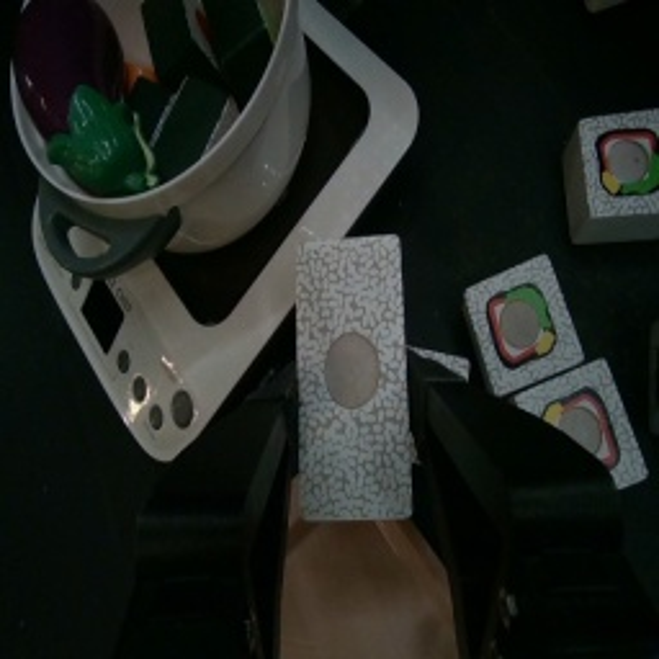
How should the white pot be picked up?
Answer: Grip it by its dark grey handle and keep it level so the toy food inside doesn't fall out.
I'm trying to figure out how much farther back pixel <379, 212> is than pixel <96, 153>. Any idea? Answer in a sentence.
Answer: The additional distance from the camera to pixel <379, 212>, beyond pixel <96, 153>, is 6.4 cm.
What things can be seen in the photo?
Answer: Toy pot with toy food, toy stove, speckled blocks, gripper
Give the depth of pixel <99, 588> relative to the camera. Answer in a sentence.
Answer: In this image, the depth of pixel <99, 588> is roughly 20.5 cm.
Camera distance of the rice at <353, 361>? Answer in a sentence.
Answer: Seen from the camera, the rice at <353, 361> lies at a depth of 13.0 cm.
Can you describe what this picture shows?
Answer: In a dim scene, a black gripper is around a speckled white block near a white toy pot of play food on a toy stove, with more speckled blocks on the dark surface to the right.
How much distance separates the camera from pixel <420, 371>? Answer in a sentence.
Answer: Pixel <420, 371> has a depth from the camera of 12.4 cm.
